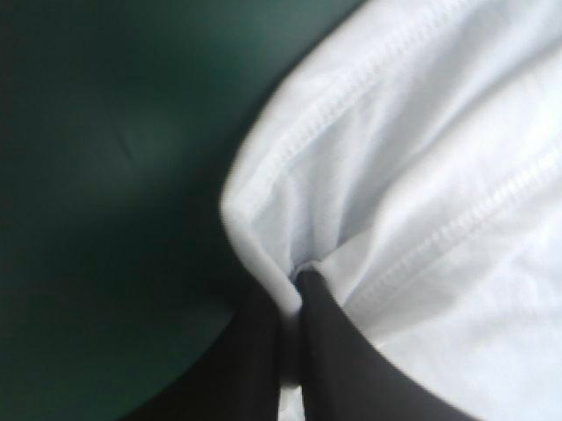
Question: How far back from the lens is the T-shirt at [396, 175]? Measure in mm. Reply in plain English.
Answer: 119 millimetres from the camera.

Question: Give me the range from the camera to the spot at [56, 356]. Measure in mm. Reply in plain English.
Answer: Estimated at 119 millimetres.

Question: Depth reading at the spot at [55, 110]? Measure in mm. Reply in plain English.
Answer: Depth: 99 millimetres.

Question: Tell me the distance between the camera and the spot at [126, 300]. Measure in mm. Reply in plain English.
Answer: Approximately 117 millimetres.

Question: Distance of the spot at [371, 158] from the lens? Measure in mm. Reply in plain English.
Answer: Maybe 116 millimetres.

Question: How much distance lies between the T-shirt at [396, 175] and the spot at [56, 356], point to point? Measure in mm. Reply in plain English.
Answer: Estimated: 103 millimetres.

